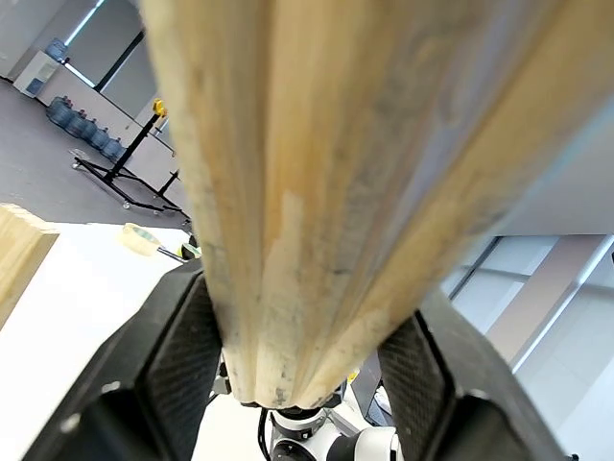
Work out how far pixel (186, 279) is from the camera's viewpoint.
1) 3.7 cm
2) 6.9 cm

2

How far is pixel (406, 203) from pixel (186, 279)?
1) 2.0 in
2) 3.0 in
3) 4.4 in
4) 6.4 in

1

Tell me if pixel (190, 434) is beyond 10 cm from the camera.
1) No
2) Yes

1

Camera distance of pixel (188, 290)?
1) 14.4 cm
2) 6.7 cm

2

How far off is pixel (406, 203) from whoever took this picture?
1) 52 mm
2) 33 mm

1

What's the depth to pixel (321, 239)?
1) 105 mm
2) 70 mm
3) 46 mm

3

